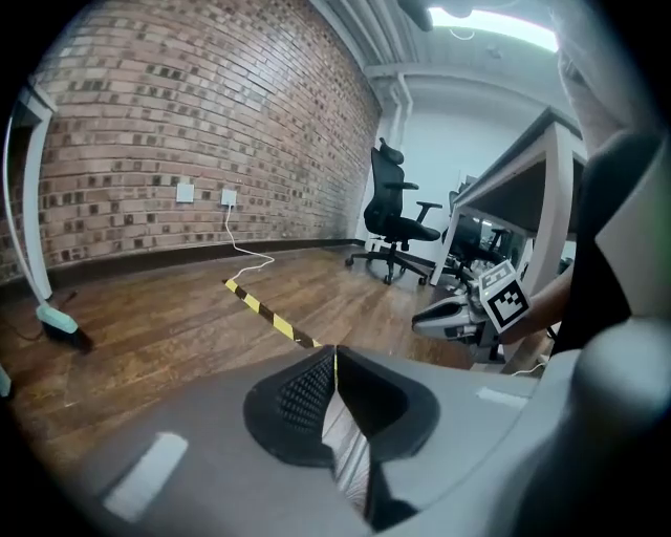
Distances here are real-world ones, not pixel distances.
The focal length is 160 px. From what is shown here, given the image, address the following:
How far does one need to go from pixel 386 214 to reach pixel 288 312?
0.928 meters

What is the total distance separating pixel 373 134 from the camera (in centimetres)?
192.6

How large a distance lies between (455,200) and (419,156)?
3.899 ft

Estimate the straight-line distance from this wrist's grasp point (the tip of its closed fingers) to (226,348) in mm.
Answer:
393

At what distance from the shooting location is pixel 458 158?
4.994 ft

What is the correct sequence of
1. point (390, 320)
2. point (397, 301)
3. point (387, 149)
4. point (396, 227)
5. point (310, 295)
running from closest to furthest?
point (390, 320), point (310, 295), point (397, 301), point (396, 227), point (387, 149)

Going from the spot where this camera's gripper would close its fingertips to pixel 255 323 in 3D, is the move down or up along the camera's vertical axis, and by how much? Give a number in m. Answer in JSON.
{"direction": "down", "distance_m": 0.122}

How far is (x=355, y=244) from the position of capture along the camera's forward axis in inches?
99.03

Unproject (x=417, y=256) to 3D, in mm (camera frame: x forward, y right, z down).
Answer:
(2106, 1199, -165)

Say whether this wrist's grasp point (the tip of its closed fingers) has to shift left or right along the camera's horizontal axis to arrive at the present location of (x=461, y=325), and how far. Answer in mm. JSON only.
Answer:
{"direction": "right", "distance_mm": 190}

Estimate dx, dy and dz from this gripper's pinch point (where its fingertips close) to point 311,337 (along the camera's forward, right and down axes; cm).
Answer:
(34.9, -7.5, 15.9)

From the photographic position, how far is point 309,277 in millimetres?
893

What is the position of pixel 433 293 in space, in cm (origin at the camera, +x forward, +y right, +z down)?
(106.8, 74.8, 18.9)

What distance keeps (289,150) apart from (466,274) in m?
1.954

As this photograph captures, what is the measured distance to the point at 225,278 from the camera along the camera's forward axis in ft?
2.195

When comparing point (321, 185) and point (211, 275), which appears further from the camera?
point (321, 185)

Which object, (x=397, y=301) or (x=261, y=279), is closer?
(x=261, y=279)

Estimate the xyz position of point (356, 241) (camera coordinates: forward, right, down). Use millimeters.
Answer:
(2517, 372, -424)

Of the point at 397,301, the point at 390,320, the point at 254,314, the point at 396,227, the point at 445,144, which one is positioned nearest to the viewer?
the point at 254,314

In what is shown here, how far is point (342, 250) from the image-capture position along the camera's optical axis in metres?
1.868

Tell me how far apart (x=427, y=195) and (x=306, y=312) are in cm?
216.0

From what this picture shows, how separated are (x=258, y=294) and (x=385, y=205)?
1.054m

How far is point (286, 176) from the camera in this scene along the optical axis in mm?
1088

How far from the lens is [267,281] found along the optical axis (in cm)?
73.7

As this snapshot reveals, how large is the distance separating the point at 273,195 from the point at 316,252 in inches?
25.50

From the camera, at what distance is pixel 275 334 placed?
1.427 feet

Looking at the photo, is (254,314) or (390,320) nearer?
(254,314)
